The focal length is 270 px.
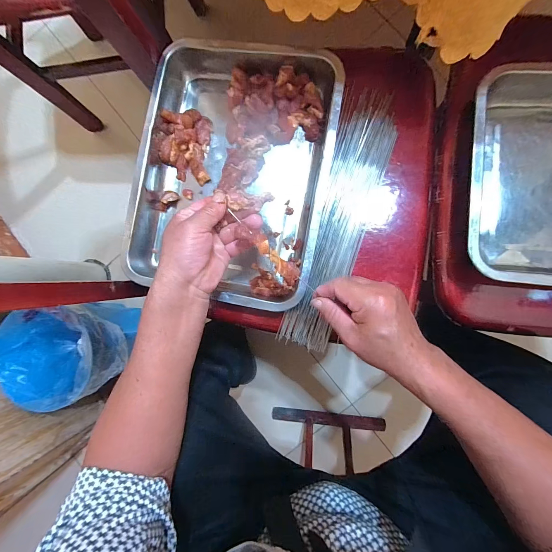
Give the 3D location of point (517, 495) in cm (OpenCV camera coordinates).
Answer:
(21.3, 19.4, 24.2)

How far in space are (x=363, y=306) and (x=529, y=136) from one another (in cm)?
34.7

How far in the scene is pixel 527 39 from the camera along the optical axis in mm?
411

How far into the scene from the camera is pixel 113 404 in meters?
0.28

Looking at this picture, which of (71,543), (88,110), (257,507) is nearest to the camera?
(71,543)

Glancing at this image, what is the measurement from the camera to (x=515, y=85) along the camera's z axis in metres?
0.39

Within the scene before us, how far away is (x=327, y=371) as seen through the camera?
79.8 centimetres

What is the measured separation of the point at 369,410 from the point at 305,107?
77.8 cm

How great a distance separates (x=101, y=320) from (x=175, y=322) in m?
0.47

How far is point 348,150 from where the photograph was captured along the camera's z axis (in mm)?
382

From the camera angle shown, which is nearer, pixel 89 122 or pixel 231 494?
pixel 231 494

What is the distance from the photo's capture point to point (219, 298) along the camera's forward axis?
0.36 metres

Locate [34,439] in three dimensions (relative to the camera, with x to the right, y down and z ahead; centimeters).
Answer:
(-51.1, 34.8, 58.1)

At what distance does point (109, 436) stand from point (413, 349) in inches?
12.13

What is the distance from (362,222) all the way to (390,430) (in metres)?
0.67

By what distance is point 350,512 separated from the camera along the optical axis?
340 mm

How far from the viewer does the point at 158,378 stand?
0.28 metres

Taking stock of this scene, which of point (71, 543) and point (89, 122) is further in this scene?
point (89, 122)

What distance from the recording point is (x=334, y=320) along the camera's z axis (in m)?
0.29

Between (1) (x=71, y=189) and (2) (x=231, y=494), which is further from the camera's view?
(1) (x=71, y=189)

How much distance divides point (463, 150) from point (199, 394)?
1.612ft

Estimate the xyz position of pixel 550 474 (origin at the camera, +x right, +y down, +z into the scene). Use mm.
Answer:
(232, 168, 232)

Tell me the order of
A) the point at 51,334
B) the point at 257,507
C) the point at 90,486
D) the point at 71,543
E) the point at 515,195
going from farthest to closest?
the point at 51,334, the point at 257,507, the point at 515,195, the point at 90,486, the point at 71,543
